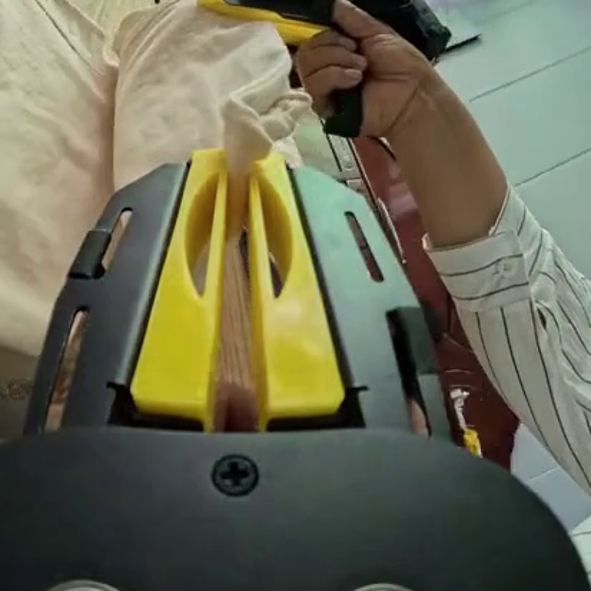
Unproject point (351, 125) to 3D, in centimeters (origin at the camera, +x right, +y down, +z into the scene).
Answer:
(4.0, -11.0, 25.2)

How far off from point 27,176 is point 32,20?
0.196 meters

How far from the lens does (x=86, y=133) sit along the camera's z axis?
369mm

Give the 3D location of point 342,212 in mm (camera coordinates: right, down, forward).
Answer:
(12, -20, 99)

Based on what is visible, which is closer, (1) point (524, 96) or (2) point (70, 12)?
(2) point (70, 12)

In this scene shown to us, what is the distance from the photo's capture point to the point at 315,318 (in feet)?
0.268

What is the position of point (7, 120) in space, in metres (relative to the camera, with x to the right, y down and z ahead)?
(-0.238, -0.130, 0.255)

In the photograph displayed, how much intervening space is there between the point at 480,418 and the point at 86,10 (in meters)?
1.765

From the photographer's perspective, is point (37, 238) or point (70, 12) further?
point (70, 12)

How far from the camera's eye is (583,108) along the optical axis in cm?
185.5

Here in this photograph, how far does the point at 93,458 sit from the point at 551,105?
262.0cm

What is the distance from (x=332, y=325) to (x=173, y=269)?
35 millimetres

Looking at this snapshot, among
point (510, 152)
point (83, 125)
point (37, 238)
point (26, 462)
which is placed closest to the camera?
point (26, 462)

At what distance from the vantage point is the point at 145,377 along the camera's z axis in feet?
0.228

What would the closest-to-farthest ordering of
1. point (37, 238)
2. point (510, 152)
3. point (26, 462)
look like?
1. point (26, 462)
2. point (37, 238)
3. point (510, 152)

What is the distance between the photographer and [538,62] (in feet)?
6.627

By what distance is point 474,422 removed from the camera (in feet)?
5.048

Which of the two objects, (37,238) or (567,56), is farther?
(567,56)

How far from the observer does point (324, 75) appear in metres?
0.235

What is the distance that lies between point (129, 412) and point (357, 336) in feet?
0.144

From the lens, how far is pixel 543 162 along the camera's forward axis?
186.0cm

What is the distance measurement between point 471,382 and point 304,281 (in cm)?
169.9

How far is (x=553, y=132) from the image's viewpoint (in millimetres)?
1883
